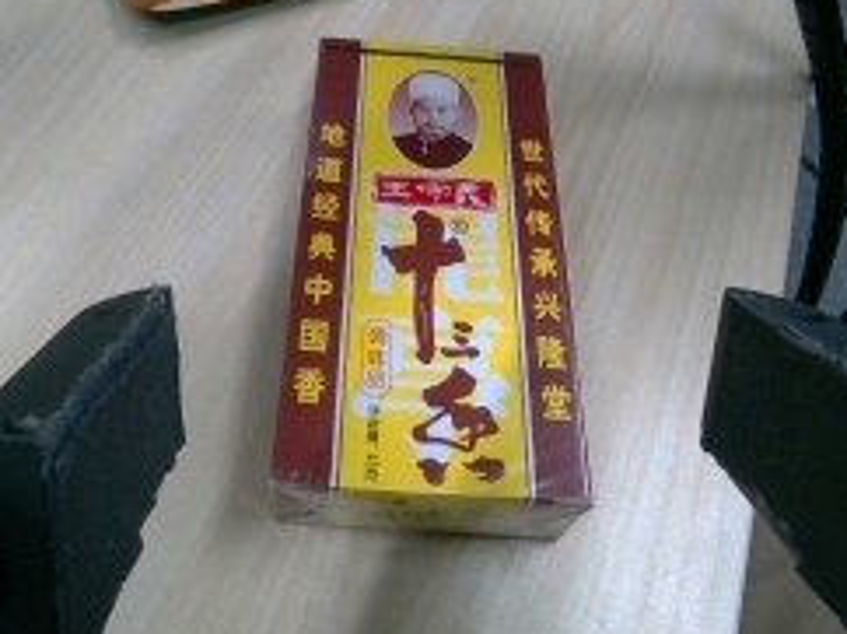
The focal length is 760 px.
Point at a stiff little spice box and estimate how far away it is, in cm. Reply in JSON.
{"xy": [432, 408], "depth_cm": 14.3}
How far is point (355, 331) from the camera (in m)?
0.150
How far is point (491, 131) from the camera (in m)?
0.182
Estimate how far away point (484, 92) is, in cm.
18.8
